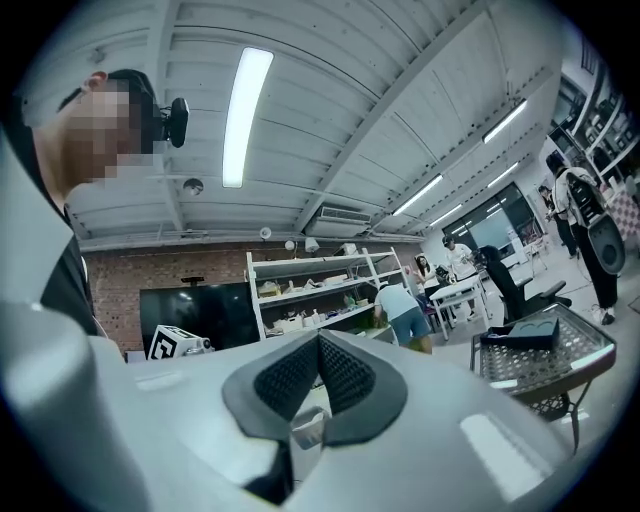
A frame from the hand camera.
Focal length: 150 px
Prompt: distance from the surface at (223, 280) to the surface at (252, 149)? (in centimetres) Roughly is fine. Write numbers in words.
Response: One hundred seventy-one centimetres.

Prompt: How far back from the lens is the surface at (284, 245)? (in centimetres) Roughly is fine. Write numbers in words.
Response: Two hundred sixty-six centimetres.

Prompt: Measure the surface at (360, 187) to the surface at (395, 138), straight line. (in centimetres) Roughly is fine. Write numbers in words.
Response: Ninety-seven centimetres.

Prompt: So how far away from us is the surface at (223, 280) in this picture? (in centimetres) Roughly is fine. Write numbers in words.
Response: One hundred eighty-nine centimetres.

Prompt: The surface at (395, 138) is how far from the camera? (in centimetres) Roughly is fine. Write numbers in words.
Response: One hundred sixty-four centimetres.

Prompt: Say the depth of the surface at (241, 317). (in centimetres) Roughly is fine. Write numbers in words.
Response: One hundred forty-five centimetres.

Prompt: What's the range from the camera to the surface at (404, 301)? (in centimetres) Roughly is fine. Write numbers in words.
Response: One hundred sixty-four centimetres.

